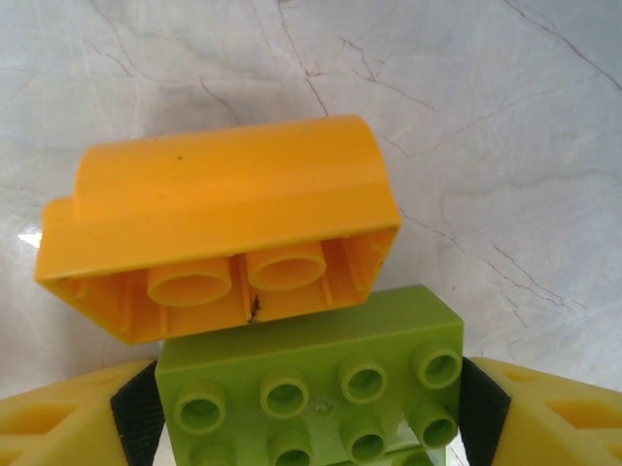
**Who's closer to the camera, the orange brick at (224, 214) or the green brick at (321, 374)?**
Looks like the orange brick.

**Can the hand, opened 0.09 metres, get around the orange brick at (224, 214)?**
yes

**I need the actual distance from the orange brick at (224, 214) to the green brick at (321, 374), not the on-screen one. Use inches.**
About 1.7 inches, straight-line.

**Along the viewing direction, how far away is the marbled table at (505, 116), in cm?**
8.9 centimetres or so.

